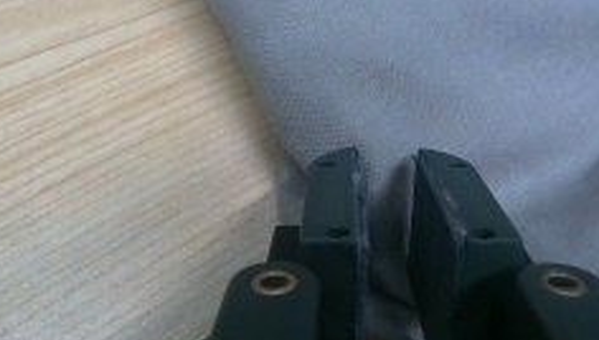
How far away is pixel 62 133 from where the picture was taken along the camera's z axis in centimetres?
11.9

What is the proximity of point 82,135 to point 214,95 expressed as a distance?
0.029 m

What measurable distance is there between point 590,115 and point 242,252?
8.0 cm

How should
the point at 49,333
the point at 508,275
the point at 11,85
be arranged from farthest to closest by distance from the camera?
the point at 11,85 > the point at 49,333 > the point at 508,275

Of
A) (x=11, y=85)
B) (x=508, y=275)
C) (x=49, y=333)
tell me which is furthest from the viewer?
(x=11, y=85)

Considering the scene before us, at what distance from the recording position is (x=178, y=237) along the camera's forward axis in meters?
0.111

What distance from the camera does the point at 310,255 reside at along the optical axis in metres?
0.075

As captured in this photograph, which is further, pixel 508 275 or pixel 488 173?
pixel 488 173

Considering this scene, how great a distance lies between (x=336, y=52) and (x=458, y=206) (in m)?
0.048

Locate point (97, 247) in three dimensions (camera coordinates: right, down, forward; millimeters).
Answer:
(-39, 15, 108)

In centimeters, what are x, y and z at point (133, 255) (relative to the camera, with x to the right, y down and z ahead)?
(-3.2, 1.7, 10.8)

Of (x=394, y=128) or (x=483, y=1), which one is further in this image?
(x=483, y=1)

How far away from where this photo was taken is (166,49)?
13.2cm

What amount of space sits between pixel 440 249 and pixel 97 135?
0.254ft

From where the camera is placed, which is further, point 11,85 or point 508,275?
point 11,85

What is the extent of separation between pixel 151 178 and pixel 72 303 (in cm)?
2.8

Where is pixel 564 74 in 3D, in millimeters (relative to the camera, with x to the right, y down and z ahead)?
(60, -21, 120)

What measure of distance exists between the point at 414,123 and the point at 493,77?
0.076ft

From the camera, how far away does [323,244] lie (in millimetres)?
74

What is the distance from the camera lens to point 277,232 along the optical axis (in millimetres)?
88

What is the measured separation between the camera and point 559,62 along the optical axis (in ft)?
0.400

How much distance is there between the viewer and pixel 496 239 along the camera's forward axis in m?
0.072

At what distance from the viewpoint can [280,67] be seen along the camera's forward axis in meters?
0.110
